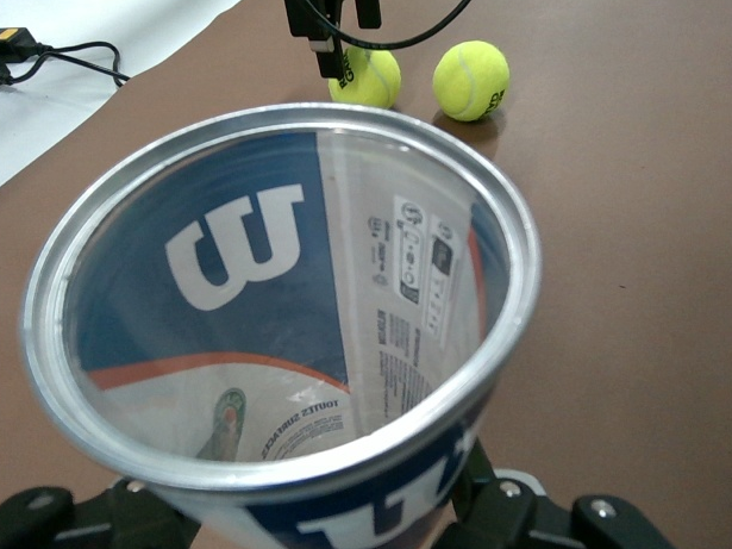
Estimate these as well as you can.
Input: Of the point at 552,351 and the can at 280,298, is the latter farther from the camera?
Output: No
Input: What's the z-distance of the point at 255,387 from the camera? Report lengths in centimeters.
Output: 17.9 cm
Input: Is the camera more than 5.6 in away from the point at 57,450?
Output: Yes
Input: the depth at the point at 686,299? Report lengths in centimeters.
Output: 29.3 cm
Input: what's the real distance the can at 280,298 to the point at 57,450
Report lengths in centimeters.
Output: 21.5 cm
